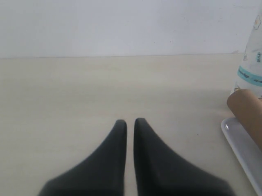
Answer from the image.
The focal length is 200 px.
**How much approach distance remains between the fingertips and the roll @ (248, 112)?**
Around 0.196 meters

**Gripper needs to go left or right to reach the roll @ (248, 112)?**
Right

